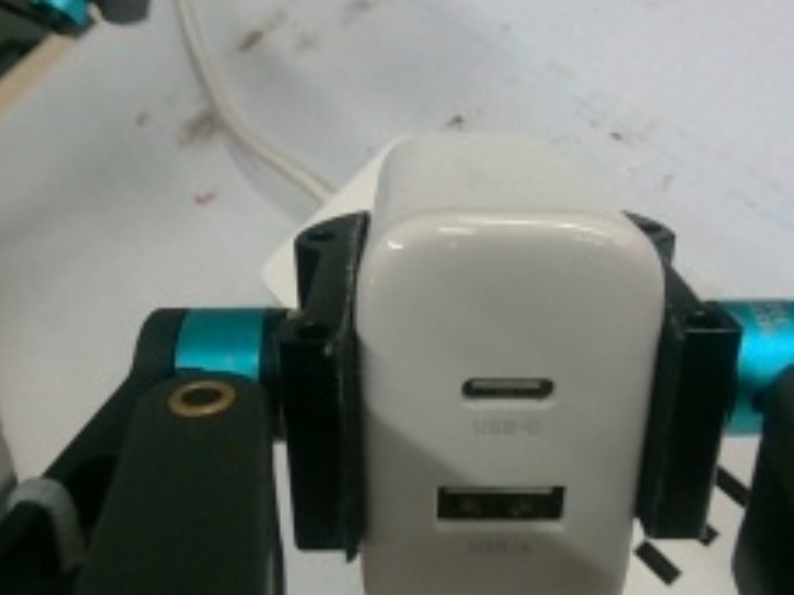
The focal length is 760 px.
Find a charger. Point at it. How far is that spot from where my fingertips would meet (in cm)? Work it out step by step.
Where the fingertips would meet: pixel (474, 373), depth ≈ 11.2 cm
Charger: pixel (512, 271), depth ≈ 8.2 cm
Ahead = object depth - fingertip depth = 8.2 - 11.2 = -3.0 cm
Right of the fingertips ≈ 0.2 cm
Down from the fingertips ≈ -1.3 cm
Straight-line distance = √(ahead² + right² + down²) = √((-3.0)² + 0.2² + (-1.3)²) = 3.3 cm
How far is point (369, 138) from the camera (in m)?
0.359
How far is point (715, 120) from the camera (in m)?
0.287
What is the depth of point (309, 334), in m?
0.086
